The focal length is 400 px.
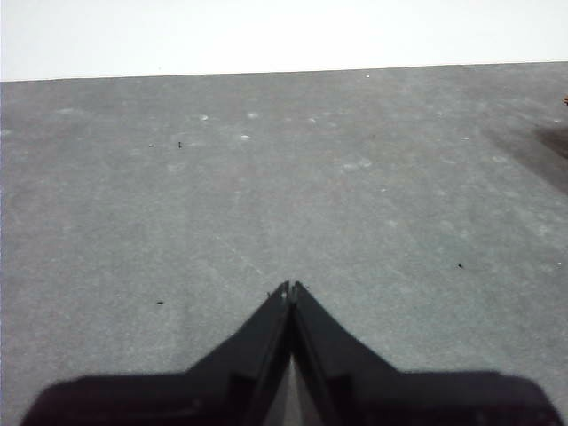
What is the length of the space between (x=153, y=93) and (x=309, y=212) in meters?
0.38

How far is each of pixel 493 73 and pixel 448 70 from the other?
3.02 inches

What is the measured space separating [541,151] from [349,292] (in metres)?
0.34

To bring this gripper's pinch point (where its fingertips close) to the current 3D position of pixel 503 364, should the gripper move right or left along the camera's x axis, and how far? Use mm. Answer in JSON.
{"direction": "right", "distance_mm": 124}

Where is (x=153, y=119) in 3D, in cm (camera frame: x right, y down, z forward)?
(-18.1, -12.4, 53.1)

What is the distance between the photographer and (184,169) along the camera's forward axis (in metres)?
0.42

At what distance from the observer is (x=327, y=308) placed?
0.882 feet

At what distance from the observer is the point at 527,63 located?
78.9 centimetres

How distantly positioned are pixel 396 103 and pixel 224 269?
41.4 centimetres

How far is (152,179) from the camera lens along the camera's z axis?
402mm

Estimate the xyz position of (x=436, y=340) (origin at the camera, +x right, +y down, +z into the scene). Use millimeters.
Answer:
(90, 78, 249)

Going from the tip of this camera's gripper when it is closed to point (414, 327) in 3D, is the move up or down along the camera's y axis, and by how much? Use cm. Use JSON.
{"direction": "down", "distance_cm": 4.6}

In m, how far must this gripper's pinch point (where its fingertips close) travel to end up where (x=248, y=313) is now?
0.14

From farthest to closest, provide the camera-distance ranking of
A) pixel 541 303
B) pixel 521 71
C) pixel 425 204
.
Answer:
pixel 521 71
pixel 425 204
pixel 541 303

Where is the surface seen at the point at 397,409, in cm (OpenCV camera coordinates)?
(1.4, 2.5, 5.2)

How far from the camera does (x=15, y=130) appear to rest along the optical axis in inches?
19.44

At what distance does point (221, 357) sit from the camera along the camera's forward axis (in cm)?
8.5

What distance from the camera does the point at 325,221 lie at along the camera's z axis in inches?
13.77

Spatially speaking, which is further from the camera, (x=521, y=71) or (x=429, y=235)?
(x=521, y=71)

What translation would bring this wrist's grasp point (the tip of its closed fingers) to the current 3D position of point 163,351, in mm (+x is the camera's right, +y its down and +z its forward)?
(-75, 55, 106)

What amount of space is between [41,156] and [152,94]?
8.49 inches

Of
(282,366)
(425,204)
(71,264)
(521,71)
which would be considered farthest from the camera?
(521,71)

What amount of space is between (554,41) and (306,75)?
19.55 inches

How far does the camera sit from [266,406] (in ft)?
0.28

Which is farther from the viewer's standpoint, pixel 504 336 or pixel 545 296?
pixel 545 296

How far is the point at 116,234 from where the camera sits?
32.9 cm
